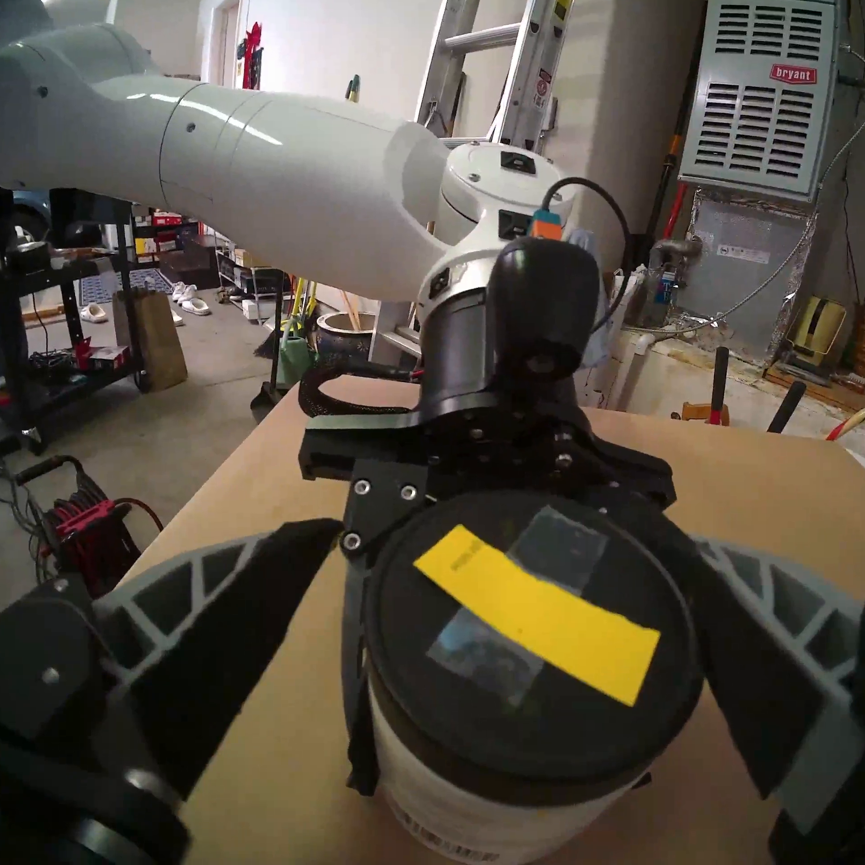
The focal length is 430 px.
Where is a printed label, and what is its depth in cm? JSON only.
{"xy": [734, 252], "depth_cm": 118.9}
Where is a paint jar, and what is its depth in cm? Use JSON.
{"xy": [535, 780], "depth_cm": 5.9}
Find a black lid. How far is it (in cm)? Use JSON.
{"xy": [579, 764], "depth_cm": 6.1}
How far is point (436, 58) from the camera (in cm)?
120.9
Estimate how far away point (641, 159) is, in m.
1.417
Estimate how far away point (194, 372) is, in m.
2.094
